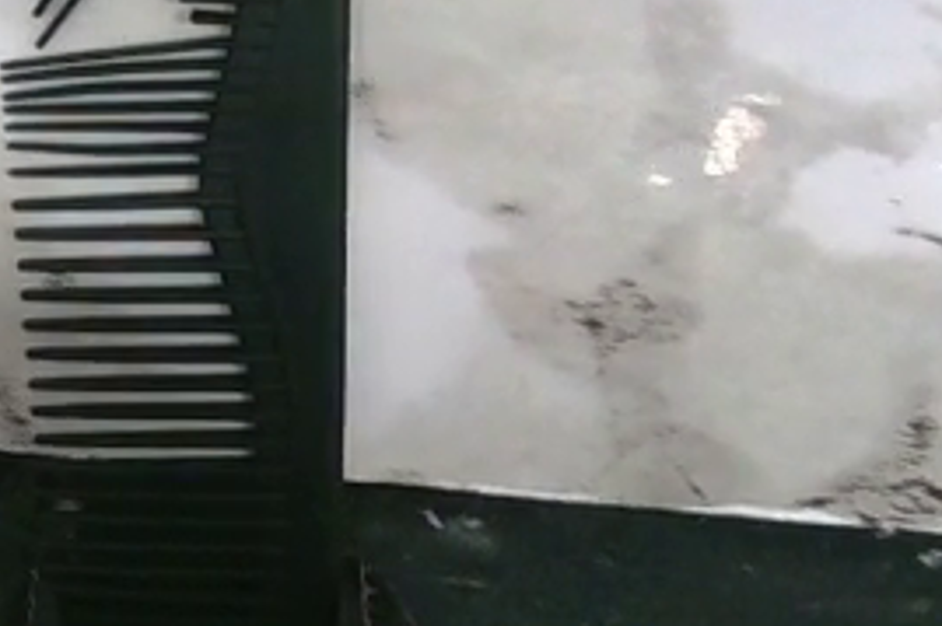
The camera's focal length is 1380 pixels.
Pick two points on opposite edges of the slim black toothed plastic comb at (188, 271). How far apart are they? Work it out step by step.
Actual span ≈ 2.7 cm
Edge pixels: (22, 271), (341, 271)
Span in the image = 341 - 22 = 319 px
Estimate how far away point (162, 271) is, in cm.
12.0
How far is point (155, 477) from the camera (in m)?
0.130
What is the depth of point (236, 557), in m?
0.134
